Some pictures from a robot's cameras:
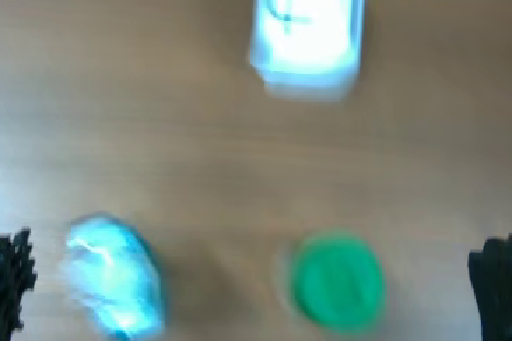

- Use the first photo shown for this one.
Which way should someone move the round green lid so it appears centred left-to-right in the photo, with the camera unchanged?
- left
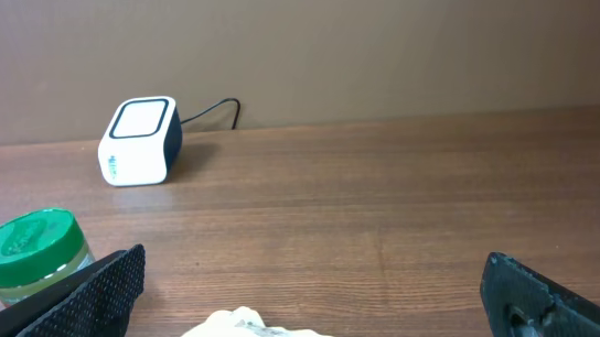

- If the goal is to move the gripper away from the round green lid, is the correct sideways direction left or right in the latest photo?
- right
